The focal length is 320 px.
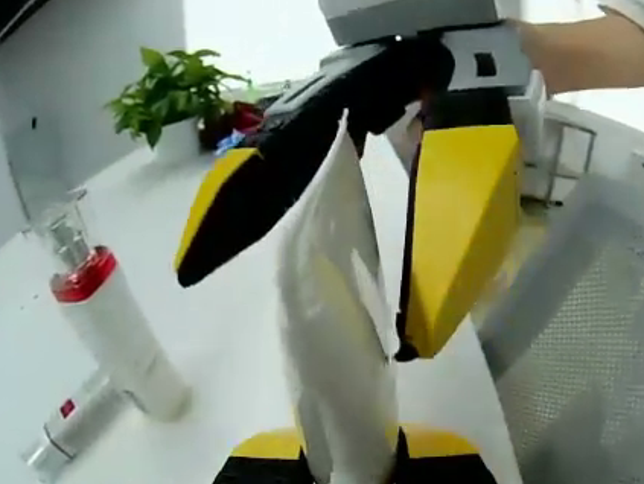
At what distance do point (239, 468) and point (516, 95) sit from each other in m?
0.135

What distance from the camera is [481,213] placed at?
6.4 cm

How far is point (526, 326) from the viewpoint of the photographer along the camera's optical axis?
207mm

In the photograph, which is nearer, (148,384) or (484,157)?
(484,157)

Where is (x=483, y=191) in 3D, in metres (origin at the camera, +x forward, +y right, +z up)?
(0.065, 0.036, 0.012)

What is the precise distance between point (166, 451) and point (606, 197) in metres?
0.349

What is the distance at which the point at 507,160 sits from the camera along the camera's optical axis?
67 millimetres

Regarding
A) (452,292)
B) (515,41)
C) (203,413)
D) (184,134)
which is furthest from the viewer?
(184,134)

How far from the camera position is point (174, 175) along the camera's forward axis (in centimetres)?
76.4

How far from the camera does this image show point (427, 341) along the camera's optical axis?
2.39 inches

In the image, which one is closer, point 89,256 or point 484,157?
point 484,157

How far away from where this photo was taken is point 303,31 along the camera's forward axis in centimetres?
181.1

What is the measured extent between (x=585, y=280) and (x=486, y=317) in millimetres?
99

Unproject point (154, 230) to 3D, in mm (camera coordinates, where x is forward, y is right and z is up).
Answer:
(483, -276, 27)

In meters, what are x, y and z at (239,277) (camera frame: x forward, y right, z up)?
(0.342, -0.090, -0.037)

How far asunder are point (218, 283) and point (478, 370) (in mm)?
268

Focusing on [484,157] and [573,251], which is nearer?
[484,157]

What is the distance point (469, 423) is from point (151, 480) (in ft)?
0.724

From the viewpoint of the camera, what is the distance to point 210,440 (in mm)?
179

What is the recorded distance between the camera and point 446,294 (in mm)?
61

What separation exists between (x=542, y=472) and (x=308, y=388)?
193 mm

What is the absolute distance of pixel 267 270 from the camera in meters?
0.349

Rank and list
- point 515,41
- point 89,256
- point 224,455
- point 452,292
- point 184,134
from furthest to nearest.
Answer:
point 184,134 > point 224,455 > point 89,256 > point 515,41 > point 452,292
